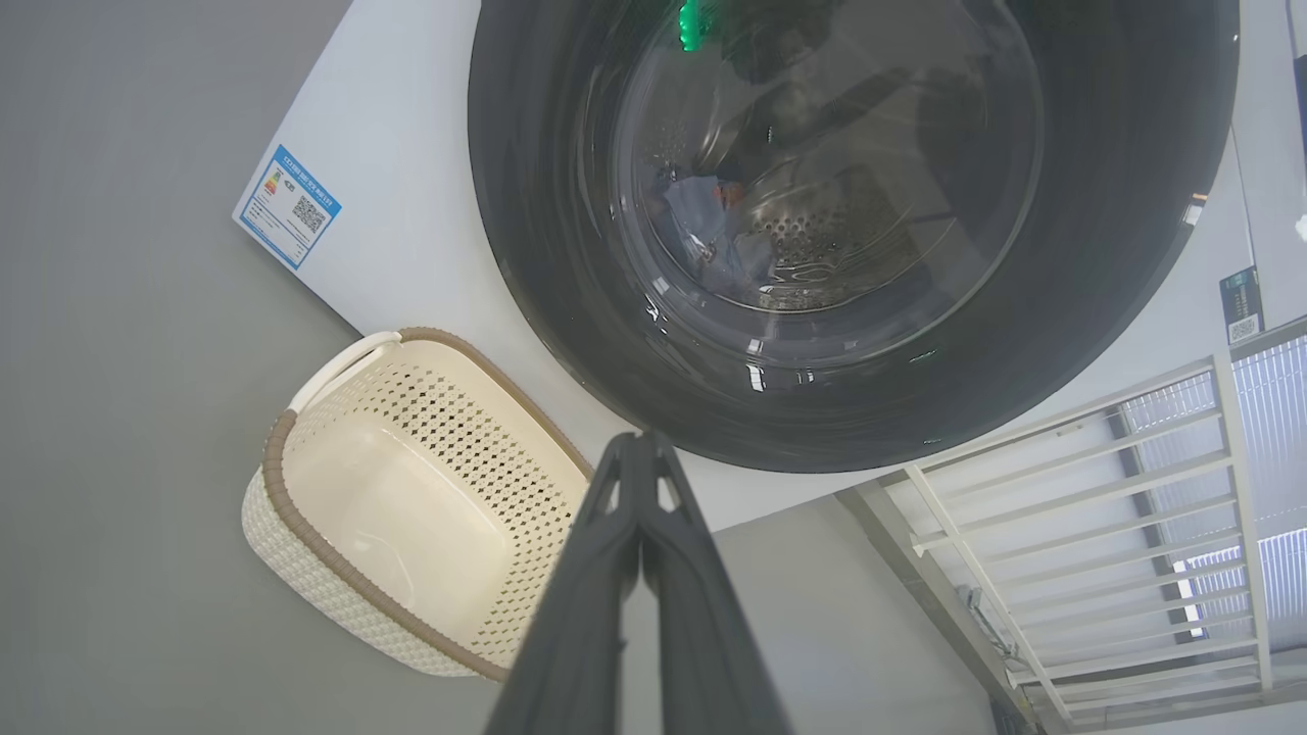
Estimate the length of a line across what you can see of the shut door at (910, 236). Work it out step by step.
True size ≈ 45.0 cm
Edge pixels: (488, 236), (1186, 236)
Size in the image = 1186 − 488 = 698 px
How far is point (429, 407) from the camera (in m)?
0.498
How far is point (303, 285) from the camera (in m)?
0.504
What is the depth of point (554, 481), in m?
0.522
